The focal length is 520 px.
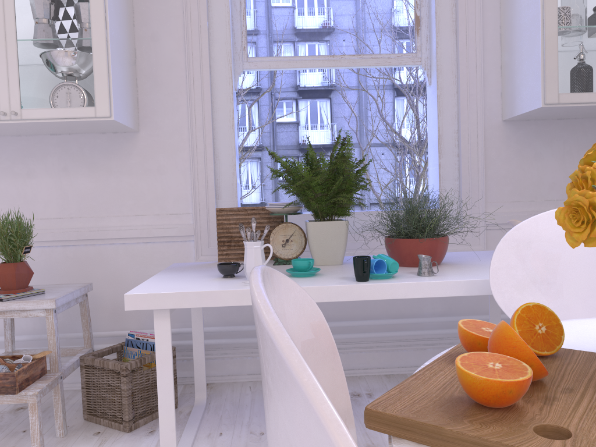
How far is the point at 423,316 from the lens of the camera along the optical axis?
261 centimetres

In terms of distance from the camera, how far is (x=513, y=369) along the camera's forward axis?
56 centimetres

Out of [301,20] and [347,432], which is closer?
[347,432]

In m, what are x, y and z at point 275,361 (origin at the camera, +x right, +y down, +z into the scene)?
(-0.01, 0.06, 0.24)

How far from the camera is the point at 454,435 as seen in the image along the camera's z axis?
512 mm

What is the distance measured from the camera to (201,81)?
8.23 feet

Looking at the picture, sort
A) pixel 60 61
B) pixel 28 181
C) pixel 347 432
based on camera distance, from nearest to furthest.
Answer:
pixel 347 432
pixel 60 61
pixel 28 181

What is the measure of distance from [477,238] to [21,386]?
209cm

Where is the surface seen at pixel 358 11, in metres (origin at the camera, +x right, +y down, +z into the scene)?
(0.31, -1.09, 2.67)

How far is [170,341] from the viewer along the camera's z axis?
5.21 ft

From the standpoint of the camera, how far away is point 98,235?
2507mm

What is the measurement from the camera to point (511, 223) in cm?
200

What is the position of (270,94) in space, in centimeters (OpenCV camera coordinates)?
(-31, -146, 583)

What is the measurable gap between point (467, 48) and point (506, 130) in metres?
0.45

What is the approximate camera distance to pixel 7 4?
6.82 feet

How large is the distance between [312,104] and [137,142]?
3.60m

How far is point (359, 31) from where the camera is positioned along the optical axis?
2.68 metres

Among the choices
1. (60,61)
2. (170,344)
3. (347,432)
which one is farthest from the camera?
(60,61)

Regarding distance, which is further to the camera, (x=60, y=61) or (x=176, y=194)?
(x=176, y=194)

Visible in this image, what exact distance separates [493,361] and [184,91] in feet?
7.31

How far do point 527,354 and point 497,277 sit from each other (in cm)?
86

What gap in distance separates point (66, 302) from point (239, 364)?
90cm

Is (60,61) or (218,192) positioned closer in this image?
(60,61)
